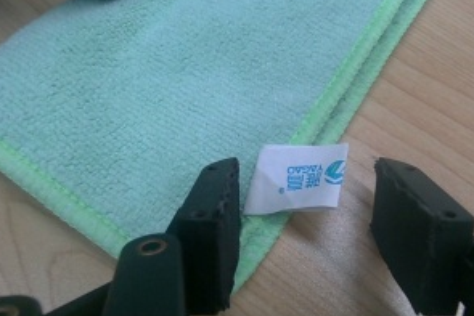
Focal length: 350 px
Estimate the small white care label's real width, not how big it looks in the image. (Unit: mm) 17 millimeters
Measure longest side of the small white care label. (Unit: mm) Estimated 25 millimeters.
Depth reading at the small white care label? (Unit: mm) That's 94 millimeters.
